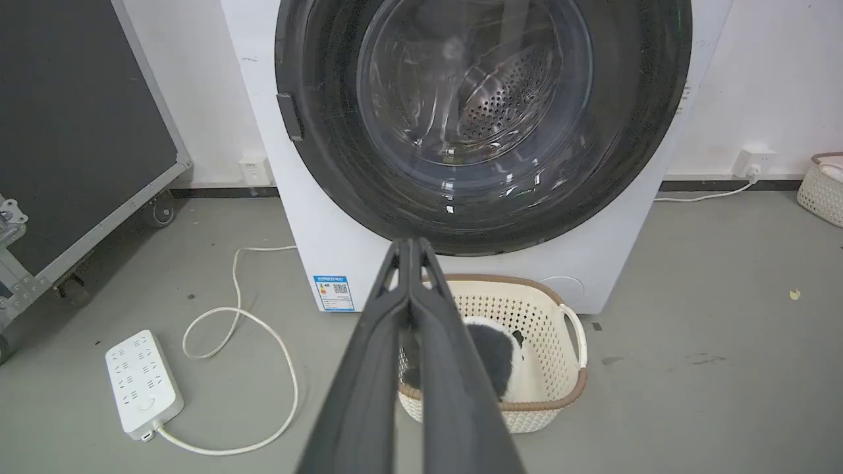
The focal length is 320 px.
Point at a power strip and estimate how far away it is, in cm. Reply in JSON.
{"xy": [147, 397], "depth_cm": 58.0}
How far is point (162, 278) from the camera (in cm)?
89.1
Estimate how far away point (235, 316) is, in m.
0.757
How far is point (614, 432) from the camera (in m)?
0.520
